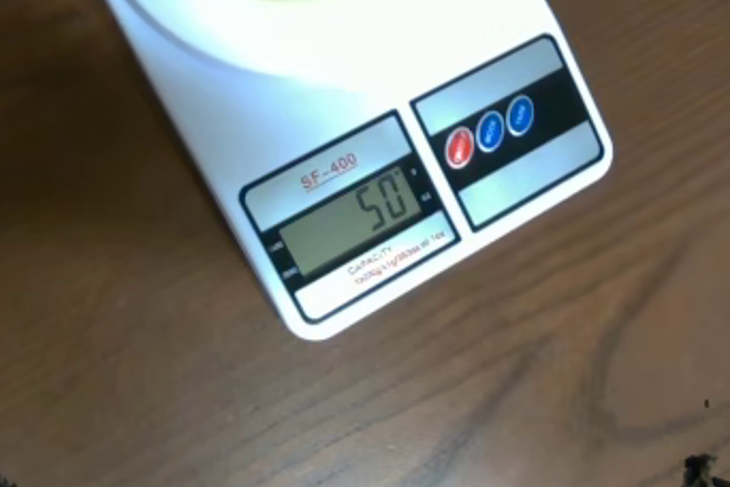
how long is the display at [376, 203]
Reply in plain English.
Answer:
Looks like 50 mm.
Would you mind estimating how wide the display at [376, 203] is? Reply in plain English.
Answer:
That'd be about 19 mm.
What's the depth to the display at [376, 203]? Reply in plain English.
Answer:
It's roughly 254 mm from the lens.
